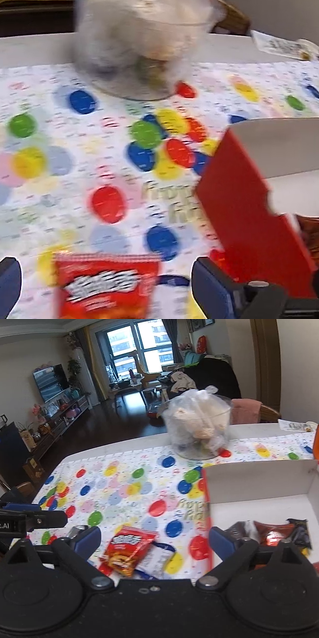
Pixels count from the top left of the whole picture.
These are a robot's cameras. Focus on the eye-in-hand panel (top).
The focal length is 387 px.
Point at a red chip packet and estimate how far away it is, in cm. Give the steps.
Pixel: (99, 313)
Edges: (55, 304), (149, 307)
Apparent size = sqrt((149 - 55)**2 + (307 - 304)**2) = 94 px
Real size ~ 8.1 cm
Distance = focal length * real size / apparent size = 387 * 8.1 / 94 = 33.3 cm
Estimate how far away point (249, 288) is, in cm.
10.1
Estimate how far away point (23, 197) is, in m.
0.424
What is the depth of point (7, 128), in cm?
49.0
